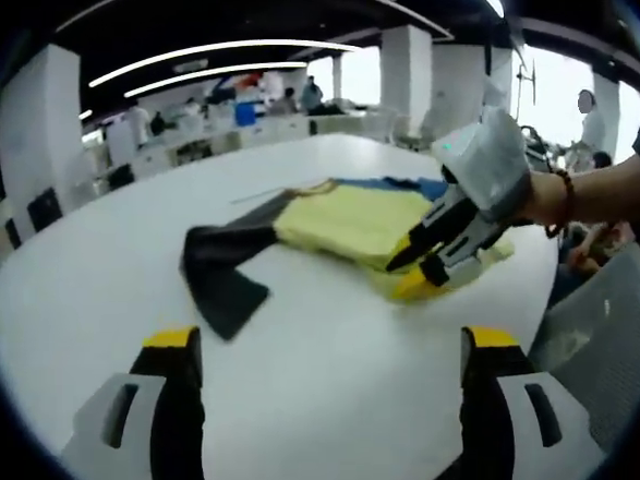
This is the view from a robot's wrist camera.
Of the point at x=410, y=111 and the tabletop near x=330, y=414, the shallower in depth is the tabletop near x=330, y=414.
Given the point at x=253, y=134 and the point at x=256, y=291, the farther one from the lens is the point at x=253, y=134.
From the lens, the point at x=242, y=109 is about 206.9 cm away.
